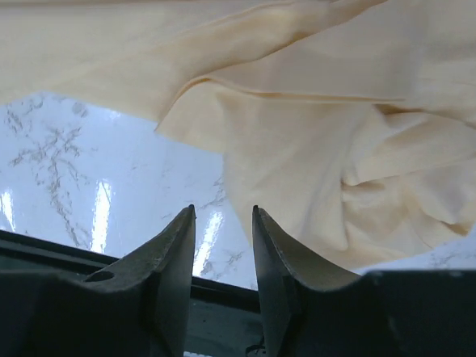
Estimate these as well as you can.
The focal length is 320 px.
Q: Say how far the tool tip is from the cloth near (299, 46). Use centimeters.
A: 14.2cm
